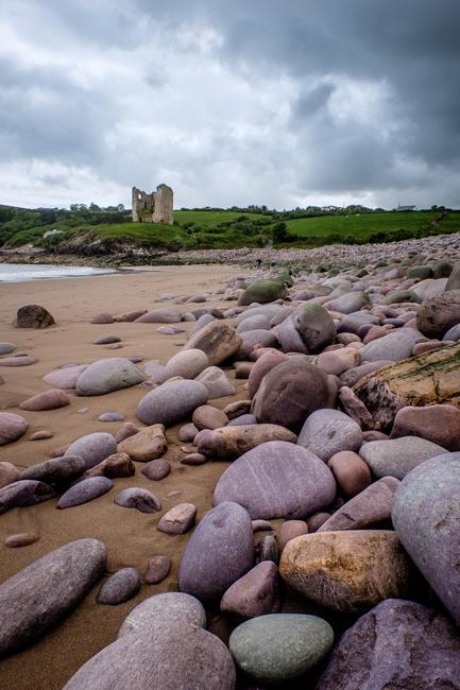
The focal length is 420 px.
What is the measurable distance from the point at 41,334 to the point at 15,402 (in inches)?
119

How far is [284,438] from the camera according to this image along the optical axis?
2322 millimetres

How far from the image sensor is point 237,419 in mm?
2648

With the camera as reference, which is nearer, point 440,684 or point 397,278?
point 440,684

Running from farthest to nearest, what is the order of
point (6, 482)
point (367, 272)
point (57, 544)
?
1. point (367, 272)
2. point (6, 482)
3. point (57, 544)

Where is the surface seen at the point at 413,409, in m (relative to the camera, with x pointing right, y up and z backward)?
(0.96, -0.34, -2.20)

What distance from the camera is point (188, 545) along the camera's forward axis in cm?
163

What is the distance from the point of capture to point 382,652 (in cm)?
109

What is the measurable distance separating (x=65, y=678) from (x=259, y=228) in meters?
63.2

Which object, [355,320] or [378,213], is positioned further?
[378,213]

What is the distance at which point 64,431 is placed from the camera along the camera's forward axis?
2812 millimetres

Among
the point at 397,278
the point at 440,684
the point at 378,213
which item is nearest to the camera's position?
the point at 440,684

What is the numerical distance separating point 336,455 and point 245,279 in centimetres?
1207

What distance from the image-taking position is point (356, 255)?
22156 mm

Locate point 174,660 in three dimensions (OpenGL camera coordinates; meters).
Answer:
(-0.14, -0.80, -1.08)

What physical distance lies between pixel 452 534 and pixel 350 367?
2187mm

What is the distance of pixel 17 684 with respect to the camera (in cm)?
123

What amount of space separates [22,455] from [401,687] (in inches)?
86.4

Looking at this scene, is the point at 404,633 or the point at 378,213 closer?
the point at 404,633

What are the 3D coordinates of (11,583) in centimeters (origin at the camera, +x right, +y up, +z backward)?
(-74, -81, -143)

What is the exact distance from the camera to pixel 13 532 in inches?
71.9

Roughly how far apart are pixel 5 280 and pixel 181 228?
50.8 meters

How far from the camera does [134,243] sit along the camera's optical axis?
45281 millimetres
